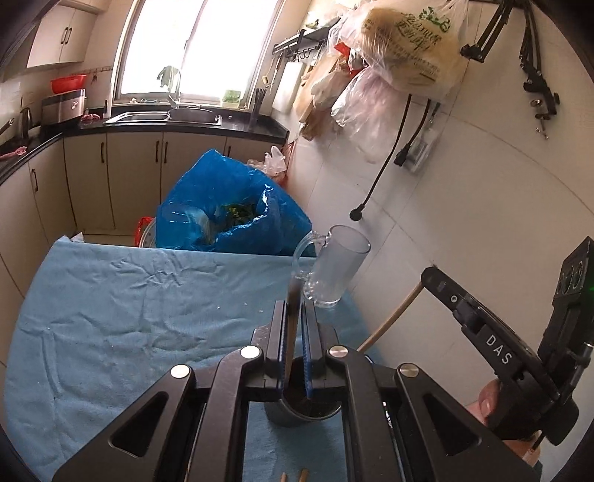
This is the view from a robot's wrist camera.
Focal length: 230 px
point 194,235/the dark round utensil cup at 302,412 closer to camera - The dark round utensil cup at 302,412.
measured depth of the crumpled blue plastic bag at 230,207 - 72.1 cm.
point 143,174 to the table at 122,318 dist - 114.6 cm.
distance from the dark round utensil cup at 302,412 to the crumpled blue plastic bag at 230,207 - 64.3 cm.
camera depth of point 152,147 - 99.8 cm.
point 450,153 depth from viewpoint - 36.5 cm.
